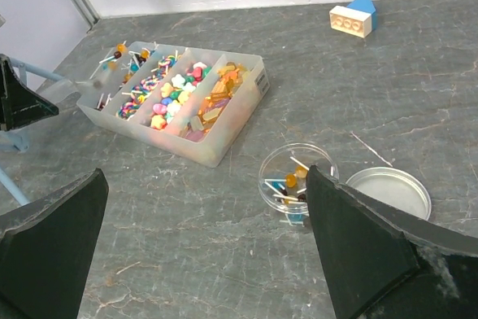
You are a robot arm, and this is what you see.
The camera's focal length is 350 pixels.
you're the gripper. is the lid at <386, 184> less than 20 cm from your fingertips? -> No.
